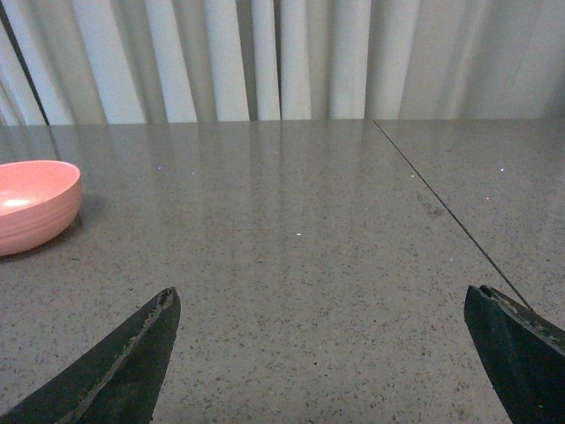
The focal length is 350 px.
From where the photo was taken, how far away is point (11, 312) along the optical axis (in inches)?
10.26

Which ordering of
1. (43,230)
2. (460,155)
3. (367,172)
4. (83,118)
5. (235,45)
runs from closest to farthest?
(43,230) < (367,172) < (460,155) < (235,45) < (83,118)

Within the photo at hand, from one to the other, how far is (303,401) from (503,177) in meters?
0.417

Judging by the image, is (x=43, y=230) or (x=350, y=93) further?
(x=350, y=93)

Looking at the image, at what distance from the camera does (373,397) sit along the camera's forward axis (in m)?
0.200

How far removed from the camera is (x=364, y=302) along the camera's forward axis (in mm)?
266

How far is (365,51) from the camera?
2.162ft

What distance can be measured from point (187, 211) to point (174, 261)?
3.62 inches

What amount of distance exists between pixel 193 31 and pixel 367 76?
346 mm

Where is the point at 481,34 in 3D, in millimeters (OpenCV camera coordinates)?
(382, -351, 670)

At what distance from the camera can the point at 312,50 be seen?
665mm

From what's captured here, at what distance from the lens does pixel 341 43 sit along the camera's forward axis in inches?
25.84

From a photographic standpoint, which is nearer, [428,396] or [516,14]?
[428,396]

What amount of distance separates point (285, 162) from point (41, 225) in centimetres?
31.6

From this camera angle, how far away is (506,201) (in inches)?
15.92

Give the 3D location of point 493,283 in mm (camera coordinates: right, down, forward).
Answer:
(170, 55, 282)

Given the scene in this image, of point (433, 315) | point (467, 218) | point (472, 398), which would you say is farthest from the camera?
point (467, 218)

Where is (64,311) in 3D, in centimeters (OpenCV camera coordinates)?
(-16.4, 7.1, 26.1)

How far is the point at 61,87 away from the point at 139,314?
2.576 ft

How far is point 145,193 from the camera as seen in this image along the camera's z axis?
1.422 feet

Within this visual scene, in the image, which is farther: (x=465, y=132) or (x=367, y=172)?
(x=465, y=132)

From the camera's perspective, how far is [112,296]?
27.4 cm

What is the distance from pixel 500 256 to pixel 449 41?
1.746 feet
